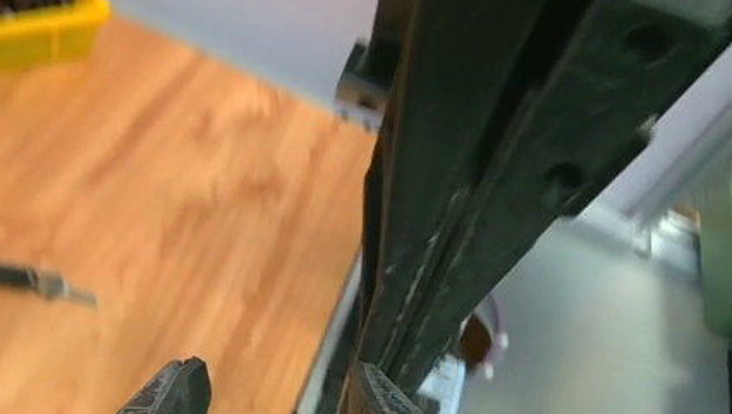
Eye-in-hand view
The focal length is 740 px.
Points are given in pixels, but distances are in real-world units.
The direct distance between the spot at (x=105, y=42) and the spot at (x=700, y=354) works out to 72.6 centimetres.
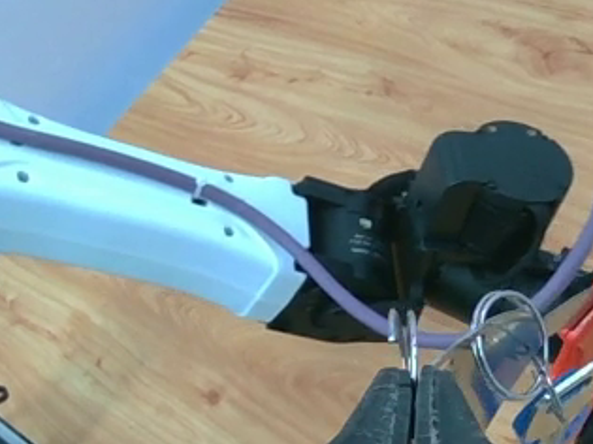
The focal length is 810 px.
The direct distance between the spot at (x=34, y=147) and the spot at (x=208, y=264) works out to 9.2 centimetres.
